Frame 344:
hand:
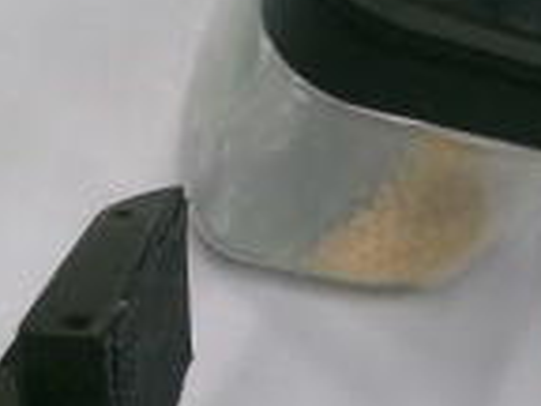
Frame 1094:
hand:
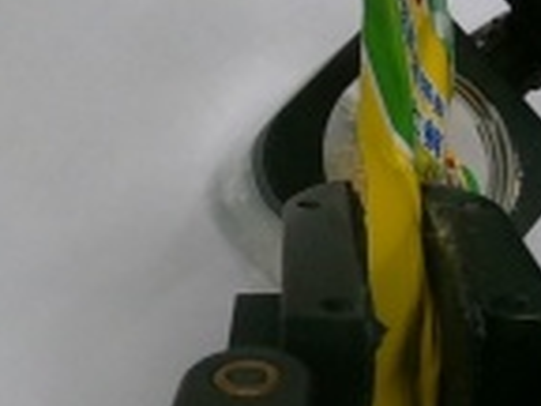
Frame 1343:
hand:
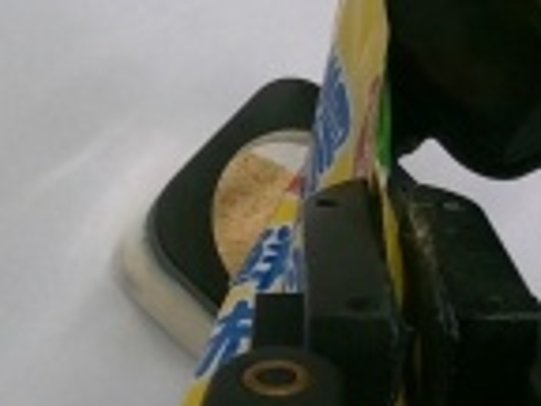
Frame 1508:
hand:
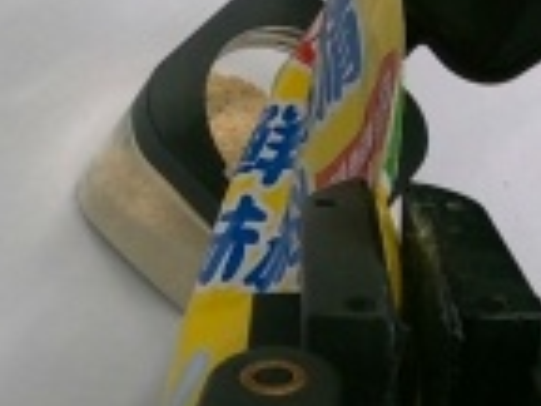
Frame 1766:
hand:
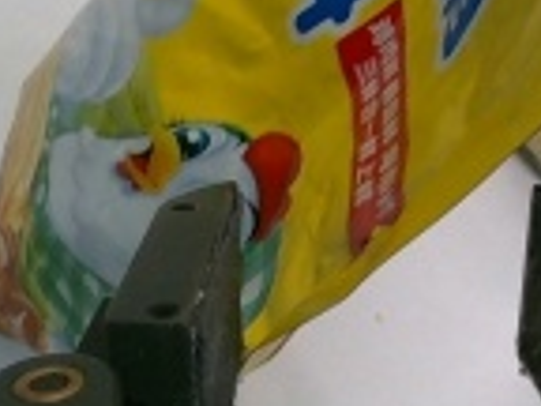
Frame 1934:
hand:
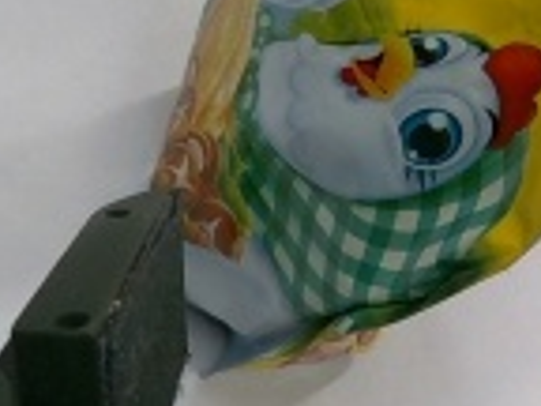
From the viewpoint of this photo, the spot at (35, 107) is 19.3 cm away.
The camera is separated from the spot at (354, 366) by 20.5 cm.
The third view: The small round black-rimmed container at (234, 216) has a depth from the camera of 24.3 cm.
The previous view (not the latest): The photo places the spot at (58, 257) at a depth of 15.1 cm.
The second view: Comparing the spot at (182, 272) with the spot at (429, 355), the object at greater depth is the spot at (182, 272).
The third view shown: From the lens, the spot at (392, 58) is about 24.5 cm away.
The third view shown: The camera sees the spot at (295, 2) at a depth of 35.2 cm.
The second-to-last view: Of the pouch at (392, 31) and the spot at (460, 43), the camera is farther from the pouch at (392, 31).
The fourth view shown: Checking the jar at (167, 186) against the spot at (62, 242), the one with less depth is the jar at (167, 186).
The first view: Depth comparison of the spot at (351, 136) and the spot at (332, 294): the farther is the spot at (332, 294).
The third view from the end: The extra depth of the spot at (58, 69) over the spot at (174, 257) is 3.9 cm.
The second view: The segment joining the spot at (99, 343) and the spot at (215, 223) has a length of 5.7 cm.
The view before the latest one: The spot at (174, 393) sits 7.4 cm from the camera.
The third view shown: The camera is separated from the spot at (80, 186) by 30.6 cm.
